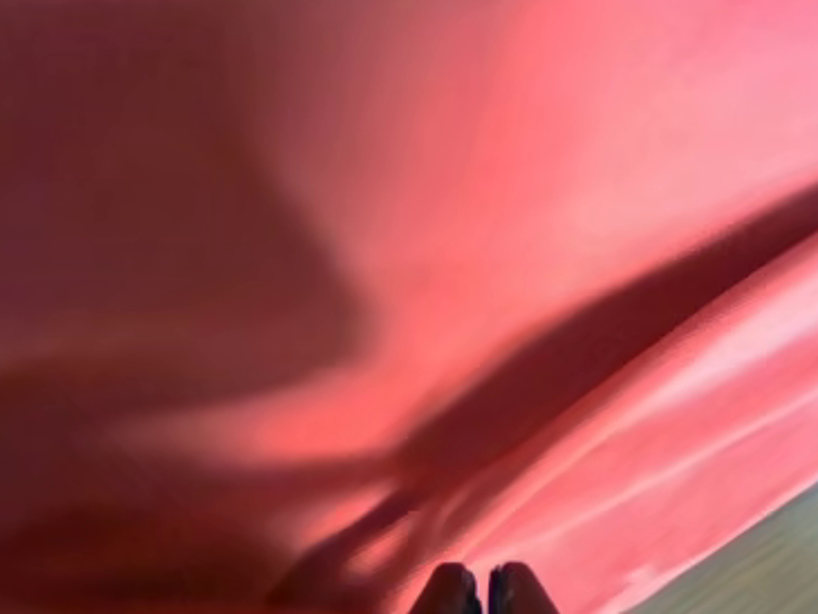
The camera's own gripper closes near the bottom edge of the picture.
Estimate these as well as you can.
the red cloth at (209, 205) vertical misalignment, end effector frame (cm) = up 4.4
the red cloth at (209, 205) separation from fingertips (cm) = 6.8
